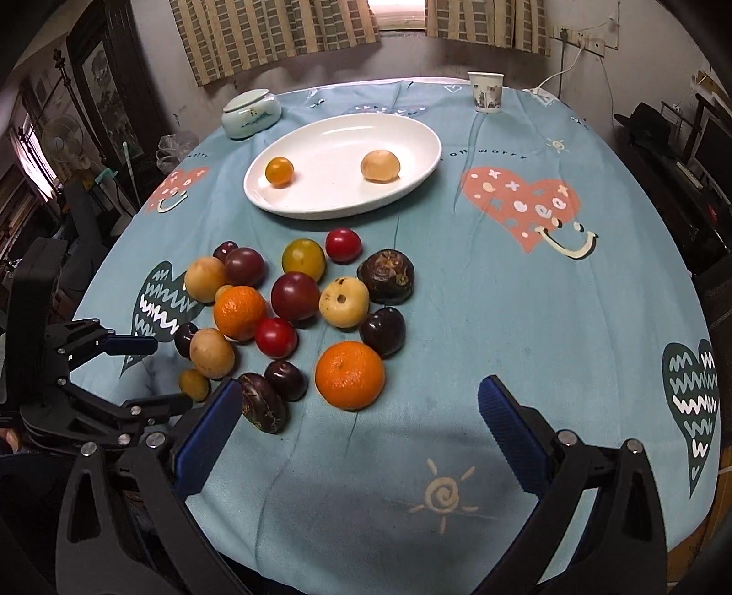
**Question:** Distance from camera to pixel (175, 121): does it exceed 0.7 m?
**Answer:** Yes

**Question:** what is distance of pixel (315, 244) to the camera
Answer in metres.
**Answer:** 0.235 m

**Question:** Which has the larger depth value, the pale green lidded jar seen at (250, 112) or the white oval plate seen at (343, 165)?
**Answer:** The pale green lidded jar

**Question:** Tell me if the paper cup seen at (486, 92) is beyond 0.3 m from the camera.
**Answer:** Yes

**Question:** Measure how far the small orange fruit seen at (279, 170) and the tan fruit seen at (380, 166) are from each other. Answer in metres.
**Answer:** 0.127 m

